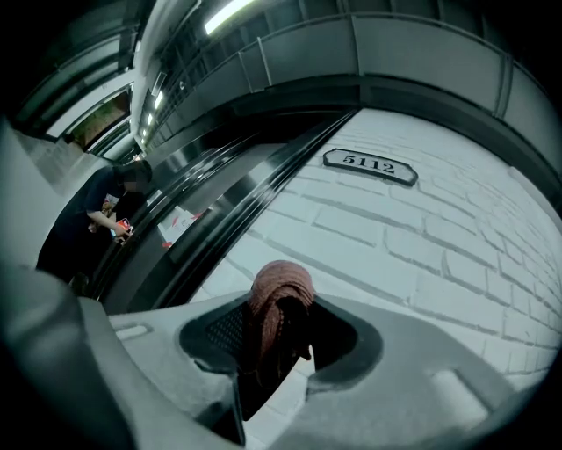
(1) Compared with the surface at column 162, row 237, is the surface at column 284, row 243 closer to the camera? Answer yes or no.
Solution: Yes.
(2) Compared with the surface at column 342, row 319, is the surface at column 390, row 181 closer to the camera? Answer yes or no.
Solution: No.
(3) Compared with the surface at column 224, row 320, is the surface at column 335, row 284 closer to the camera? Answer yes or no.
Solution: No.
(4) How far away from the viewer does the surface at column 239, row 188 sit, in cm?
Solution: 28.7 cm.
